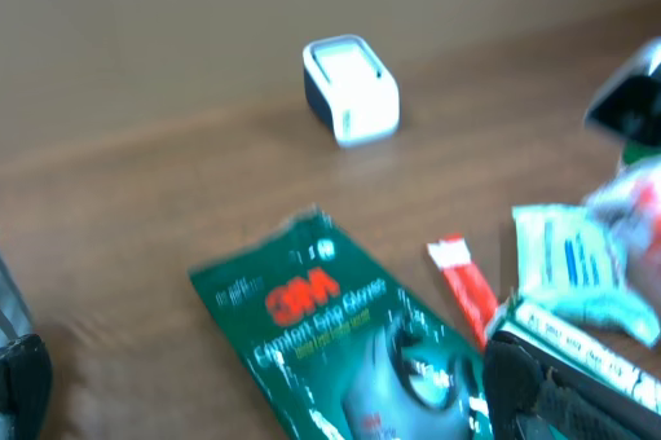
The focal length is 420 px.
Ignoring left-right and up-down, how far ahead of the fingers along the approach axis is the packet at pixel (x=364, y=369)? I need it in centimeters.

12.9

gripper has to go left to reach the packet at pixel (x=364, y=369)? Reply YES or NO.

NO.

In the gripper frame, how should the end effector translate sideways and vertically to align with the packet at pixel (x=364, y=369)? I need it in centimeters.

6.3 to the right / 14.4 down

